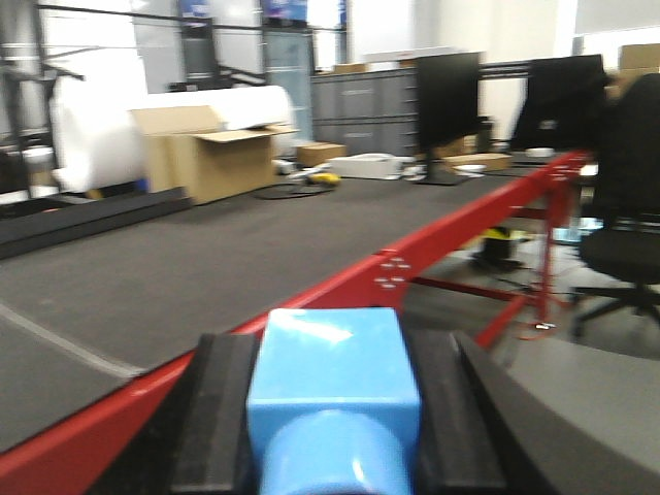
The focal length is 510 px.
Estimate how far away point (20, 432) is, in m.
0.574
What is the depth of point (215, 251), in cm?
119.1
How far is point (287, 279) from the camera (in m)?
1.008
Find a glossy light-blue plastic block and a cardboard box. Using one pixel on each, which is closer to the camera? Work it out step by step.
Glossy light-blue plastic block: at (333, 397), depth ≈ 8.9 cm
Cardboard box: at (213, 164), depth ≈ 173.3 cm
Comparison: 8.9 < 173.3
Closer to the camera: glossy light-blue plastic block
